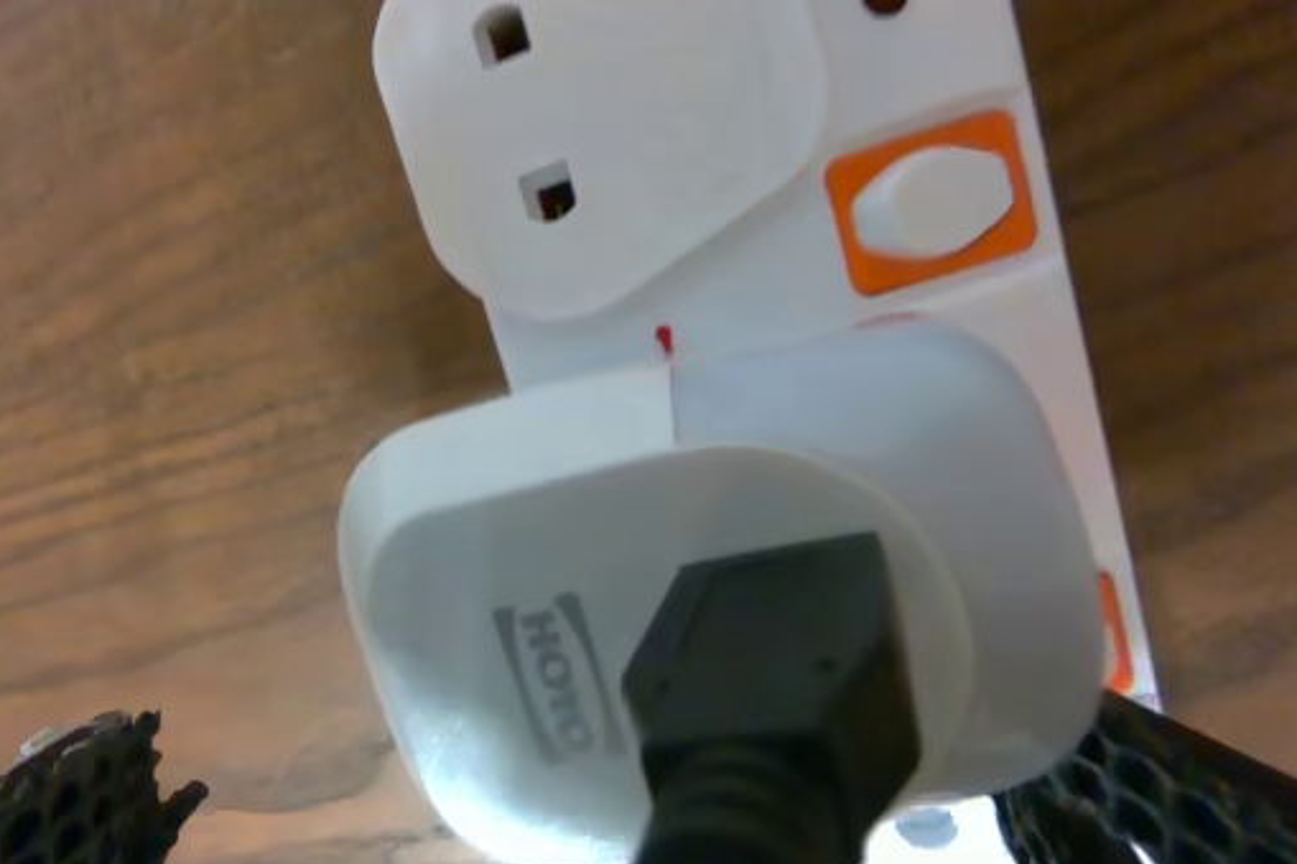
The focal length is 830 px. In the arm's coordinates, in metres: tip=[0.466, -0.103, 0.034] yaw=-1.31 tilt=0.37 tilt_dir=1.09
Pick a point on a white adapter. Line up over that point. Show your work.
White adapter: pixel (493, 574)
Going straight down, the gripper lands at: (533, 758)
Offset right in the picture ≈ 0.001 m
Offset up in the picture ≈ 0.028 m
Picture right, in the arm's axes = (cos(yaw), sin(yaw)) = (cos(-1.31), sin(-1.31)) = (0.258, -0.966)
Picture up, in the arm's axes = (-sin(yaw), cos(yaw)) = (0.966, 0.258)
Move = offset right × picture right + offset up × picture up = 0.001 × (0.258, -0.966) + 0.028 × (0.966, 0.258) = (0.027, 0.006) m
New position = tip + move = (0.466, -0.103) + (0.027, 0.006) = (0.493, -0.097) m
Distance to move = √(0.027² + 0.006²) = 0.028 m
Lined up before the move (within 0.02 m)? 0.028 ≥ 0.02, so no
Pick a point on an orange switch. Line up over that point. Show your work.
Orange switch: pixel (938, 207)
Going straight down, the gripper lands at: (533, 758)
Offset right in the picture ≈ 0.040 m
Offset up in the picture ≈ 0.062 m
Picture right, in the arm's axes = (cos(yaw), sin(yaw)) = (cos(-1.31), sin(-1.31)) = (0.258, -0.966)
Picture up, in the arm's axes = (-sin(yaw), cos(yaw)) = (0.966, 0.258)
Move = offset right × picture right + offset up × picture up = 0.040 × (0.258, -0.966) + 0.062 × (0.966, 0.258) = (0.070, -0.023) m
New position = tip + move = (0.466, -0.103) + (0.070, -0.023) = (0.536, -0.126) m
Distance to move = √(0.070² + (-0.023)²) = 0.074 m
Lined up before the move (within 0.02 m)? 0.074 ≥ 0.02, so no
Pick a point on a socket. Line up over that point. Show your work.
Socket: pixel (926, 103)
Going straight down, the gripper lands at: (533, 758)
Offset right in the picture ≈ 0.038 m
Offset up in the picture ≈ 0.073 m
Picture right, in the arm's axes = (cos(yaw), sin(yaw)) = (cos(-1.31), sin(-1.31)) = (0.258, -0.966)
Picture up, in the arm's axes = (-sin(yaw), cos(yaw)) = (0.966, 0.258)
Move = offset right × picture right + offset up × picture up = 0.038 × (0.258, -0.966) + 0.073 × (0.966, 0.258) = (0.080, -0.018) m
New position = tip + move = (0.466, -0.103) + (0.080, -0.018) = (0.546, -0.121) m
Distance to move = √(0.080² + (-0.018)²) = 0.082 m
Lined up before the move (within 0.02 m)? 0.082 ≥ 0.02, so no
